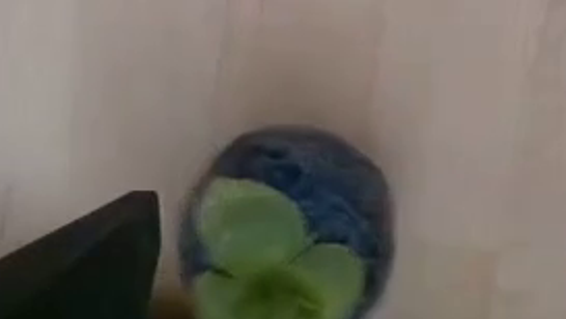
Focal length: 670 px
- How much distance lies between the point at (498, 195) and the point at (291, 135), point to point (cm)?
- 6.8 cm.
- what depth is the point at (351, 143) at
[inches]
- 8.2 in.
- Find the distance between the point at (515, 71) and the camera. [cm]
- 19.5 cm.
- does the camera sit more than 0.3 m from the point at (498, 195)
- No.
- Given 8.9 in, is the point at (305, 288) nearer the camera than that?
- Yes.
